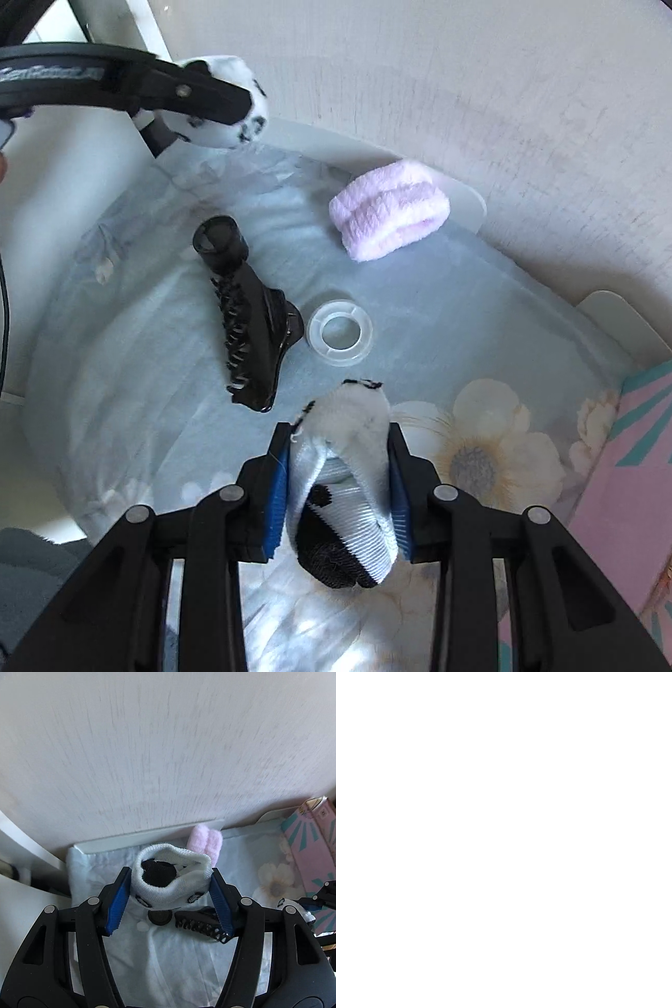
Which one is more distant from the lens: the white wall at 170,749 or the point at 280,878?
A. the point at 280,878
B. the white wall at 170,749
A
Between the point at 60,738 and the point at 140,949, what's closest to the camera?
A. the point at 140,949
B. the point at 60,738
B
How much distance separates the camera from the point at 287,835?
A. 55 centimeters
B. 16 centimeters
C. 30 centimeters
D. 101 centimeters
C
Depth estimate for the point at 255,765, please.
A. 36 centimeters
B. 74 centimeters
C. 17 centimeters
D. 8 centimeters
C
